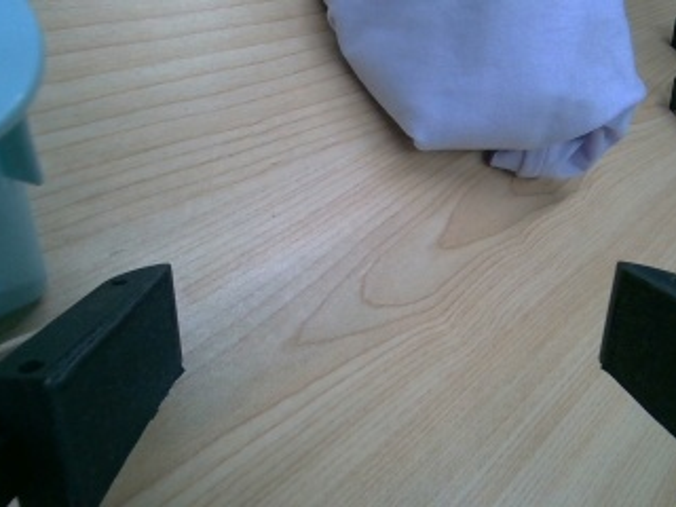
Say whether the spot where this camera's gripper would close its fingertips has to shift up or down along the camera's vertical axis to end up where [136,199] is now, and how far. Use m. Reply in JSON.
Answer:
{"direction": "up", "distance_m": 0.024}

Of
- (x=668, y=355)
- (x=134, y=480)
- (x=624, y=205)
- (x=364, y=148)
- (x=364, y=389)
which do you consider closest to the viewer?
(x=668, y=355)

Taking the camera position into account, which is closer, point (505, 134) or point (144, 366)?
point (144, 366)

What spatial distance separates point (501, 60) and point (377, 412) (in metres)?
0.126

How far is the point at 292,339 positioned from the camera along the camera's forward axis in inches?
5.47

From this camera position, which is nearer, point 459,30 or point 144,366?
point 144,366

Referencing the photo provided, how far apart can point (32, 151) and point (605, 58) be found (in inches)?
6.95

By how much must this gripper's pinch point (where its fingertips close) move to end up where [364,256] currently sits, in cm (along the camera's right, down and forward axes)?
(-0.1, -0.6, 4.8)

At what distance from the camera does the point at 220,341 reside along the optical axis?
13.1 cm

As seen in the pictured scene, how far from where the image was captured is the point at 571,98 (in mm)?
161

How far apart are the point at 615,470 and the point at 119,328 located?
0.577 feet

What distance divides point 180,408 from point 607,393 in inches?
6.23

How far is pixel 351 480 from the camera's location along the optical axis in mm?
127

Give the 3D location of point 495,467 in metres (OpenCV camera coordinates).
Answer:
(0.050, 0.069, 0.146)

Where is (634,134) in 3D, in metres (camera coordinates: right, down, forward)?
(0.182, -0.073, 0.278)

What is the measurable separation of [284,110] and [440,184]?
0.231ft

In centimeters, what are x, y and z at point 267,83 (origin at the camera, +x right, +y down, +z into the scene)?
(-2.8, -6.7, 18.0)

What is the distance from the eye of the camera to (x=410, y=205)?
0.180 meters

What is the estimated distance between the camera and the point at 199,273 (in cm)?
13.7

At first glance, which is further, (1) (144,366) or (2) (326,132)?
(2) (326,132)

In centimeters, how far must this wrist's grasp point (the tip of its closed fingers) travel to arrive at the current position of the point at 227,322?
4.9

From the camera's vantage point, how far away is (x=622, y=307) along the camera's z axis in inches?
3.46

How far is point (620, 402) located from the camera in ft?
0.584

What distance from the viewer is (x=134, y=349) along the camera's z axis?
2.97 inches

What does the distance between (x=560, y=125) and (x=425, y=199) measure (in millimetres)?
56

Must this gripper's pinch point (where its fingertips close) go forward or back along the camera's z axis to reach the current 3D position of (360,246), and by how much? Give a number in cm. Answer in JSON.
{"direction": "forward", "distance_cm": 5.0}

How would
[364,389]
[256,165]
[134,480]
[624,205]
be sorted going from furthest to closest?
[624,205], [256,165], [364,389], [134,480]
